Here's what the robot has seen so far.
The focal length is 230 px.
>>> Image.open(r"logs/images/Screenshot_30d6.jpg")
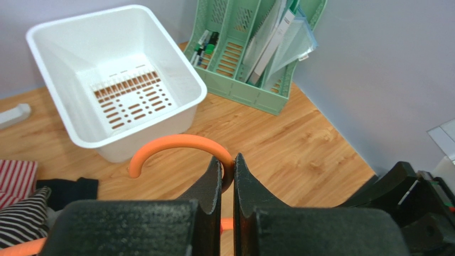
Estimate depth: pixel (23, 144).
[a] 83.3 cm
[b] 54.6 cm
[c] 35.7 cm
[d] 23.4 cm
b
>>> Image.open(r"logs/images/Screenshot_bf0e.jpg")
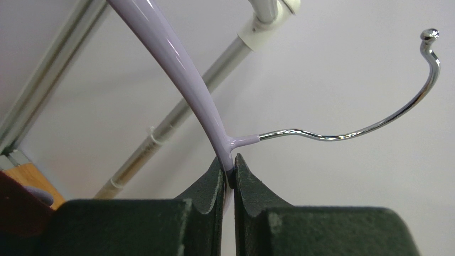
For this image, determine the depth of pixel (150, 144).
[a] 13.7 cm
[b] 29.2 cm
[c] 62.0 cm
b
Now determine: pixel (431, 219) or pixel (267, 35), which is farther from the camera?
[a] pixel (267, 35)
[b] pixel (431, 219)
b
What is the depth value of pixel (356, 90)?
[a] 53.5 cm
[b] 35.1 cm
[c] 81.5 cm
b
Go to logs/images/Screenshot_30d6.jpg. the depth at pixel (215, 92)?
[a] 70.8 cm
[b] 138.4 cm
a
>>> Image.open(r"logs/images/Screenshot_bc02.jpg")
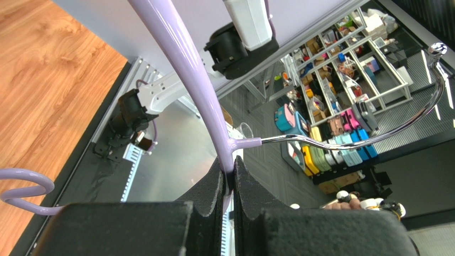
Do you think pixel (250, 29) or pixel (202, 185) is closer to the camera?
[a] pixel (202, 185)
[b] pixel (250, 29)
a
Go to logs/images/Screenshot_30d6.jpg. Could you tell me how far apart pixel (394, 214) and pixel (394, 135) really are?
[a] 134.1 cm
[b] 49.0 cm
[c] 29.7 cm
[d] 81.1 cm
b
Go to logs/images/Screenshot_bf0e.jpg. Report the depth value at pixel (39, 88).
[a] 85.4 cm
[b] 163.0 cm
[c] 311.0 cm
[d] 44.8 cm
d
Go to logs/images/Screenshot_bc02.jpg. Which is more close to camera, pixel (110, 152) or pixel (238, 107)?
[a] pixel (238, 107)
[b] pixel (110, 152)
b
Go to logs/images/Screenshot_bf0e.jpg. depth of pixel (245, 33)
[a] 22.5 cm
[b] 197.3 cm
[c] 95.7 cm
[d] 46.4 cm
a
